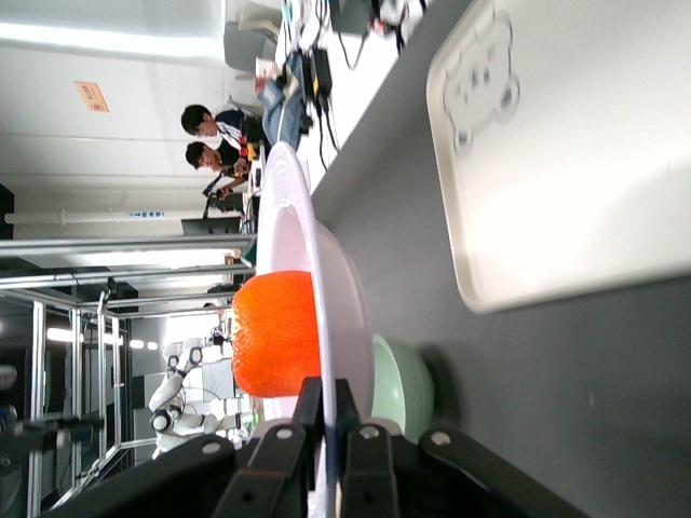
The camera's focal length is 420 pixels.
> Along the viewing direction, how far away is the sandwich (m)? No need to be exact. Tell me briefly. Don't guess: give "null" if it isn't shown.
null
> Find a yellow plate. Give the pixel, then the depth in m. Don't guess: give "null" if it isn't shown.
null
> Identify the one closer to the camera: the orange or the spot at (377, 89). Use a full sentence. Don't guess: give "null" if it isn't shown.
In this photo, of the orange and the spot at (377, 89), the one closer to the camera is the orange.
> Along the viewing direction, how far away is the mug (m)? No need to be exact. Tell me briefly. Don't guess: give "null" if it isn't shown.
null
